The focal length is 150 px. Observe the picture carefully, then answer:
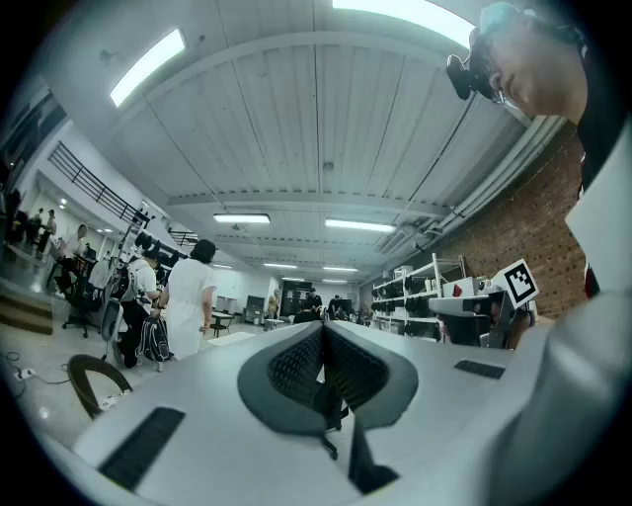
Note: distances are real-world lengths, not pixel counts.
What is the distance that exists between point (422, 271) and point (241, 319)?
606.9 cm

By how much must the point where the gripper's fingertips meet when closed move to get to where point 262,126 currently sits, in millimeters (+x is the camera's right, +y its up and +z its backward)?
(-630, 1457, -1225)

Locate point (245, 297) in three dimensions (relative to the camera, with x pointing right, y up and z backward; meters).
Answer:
(-2.698, -1.770, -5.139)

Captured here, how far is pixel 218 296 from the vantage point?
5.106 m

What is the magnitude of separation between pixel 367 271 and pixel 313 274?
77.76 inches

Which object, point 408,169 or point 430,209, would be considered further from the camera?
point 430,209

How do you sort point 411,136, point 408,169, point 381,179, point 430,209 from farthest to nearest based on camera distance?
1. point 430,209
2. point 381,179
3. point 408,169
4. point 411,136

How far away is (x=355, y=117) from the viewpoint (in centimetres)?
120.6

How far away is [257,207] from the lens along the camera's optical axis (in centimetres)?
281.9

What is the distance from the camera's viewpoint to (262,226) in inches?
142.45

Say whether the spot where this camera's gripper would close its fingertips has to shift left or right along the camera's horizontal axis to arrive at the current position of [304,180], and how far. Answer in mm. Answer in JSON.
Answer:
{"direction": "left", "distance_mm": 203}

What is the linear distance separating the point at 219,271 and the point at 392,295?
606.0 cm

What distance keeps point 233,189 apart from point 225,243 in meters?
2.654

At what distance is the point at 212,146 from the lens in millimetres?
1529

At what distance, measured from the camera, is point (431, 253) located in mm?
2945

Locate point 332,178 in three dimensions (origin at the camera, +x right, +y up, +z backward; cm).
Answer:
(21.5, 106.0, -205.7)

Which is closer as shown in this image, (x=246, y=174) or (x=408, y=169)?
(x=408, y=169)

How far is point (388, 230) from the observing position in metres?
2.537

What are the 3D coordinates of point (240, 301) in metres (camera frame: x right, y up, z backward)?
(-2.898, -1.928, -5.099)

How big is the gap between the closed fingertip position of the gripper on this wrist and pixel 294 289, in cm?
562.1

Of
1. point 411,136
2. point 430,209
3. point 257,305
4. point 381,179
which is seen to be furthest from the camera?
point 257,305

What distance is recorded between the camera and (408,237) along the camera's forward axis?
2.964 m

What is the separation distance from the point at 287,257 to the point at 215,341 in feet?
13.828

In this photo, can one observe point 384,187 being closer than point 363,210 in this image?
Yes

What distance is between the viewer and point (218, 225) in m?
3.681

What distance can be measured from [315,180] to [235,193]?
1493mm

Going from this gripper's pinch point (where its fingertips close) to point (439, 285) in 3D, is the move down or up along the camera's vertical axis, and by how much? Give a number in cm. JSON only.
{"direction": "down", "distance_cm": 46.0}
